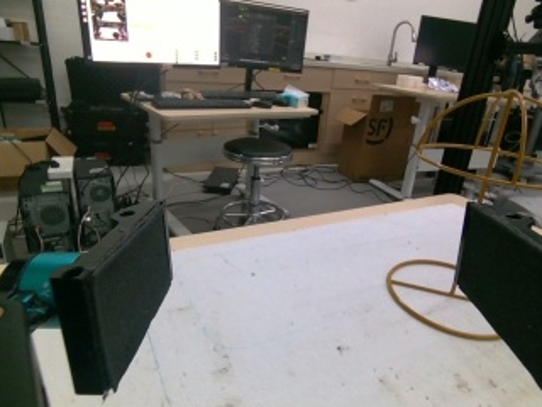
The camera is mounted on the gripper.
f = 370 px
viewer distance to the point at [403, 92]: 248.5 centimeters.
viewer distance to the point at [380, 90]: 303.3 centimeters.
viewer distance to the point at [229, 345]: 36.7 centimeters.
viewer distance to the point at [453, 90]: 257.2 centimeters.
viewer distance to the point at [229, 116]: 157.2 centimeters.
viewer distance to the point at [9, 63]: 261.7 centimeters.
